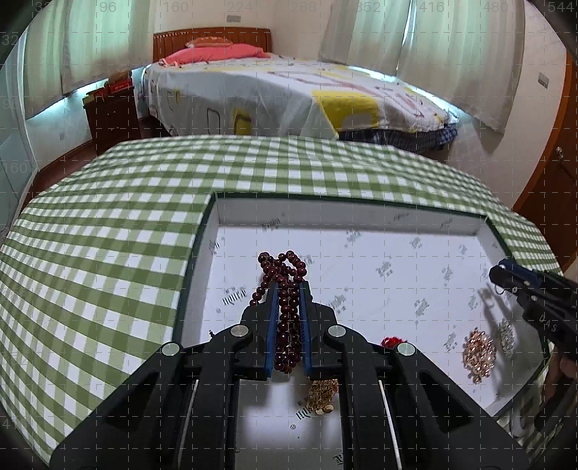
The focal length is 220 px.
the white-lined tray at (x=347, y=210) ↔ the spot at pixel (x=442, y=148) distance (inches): 62.8
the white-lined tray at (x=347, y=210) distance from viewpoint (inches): 7.6
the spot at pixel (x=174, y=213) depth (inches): 8.0
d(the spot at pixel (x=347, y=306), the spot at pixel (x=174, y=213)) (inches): 7.1
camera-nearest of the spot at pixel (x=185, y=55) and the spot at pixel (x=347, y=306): spot at pixel (x=347, y=306)
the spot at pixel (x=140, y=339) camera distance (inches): 4.6
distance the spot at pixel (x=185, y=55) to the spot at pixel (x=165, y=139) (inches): 63.9
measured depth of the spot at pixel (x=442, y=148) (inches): 48.9
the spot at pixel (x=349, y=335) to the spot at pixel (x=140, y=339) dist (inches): 5.4
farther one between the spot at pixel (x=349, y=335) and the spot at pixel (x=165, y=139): spot at pixel (x=165, y=139)
